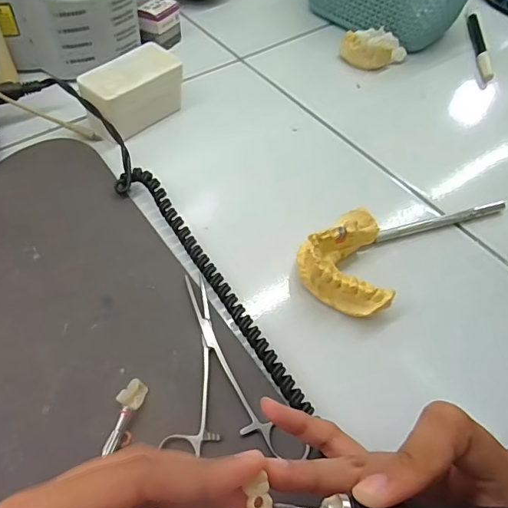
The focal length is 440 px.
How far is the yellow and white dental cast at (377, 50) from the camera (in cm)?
44.3
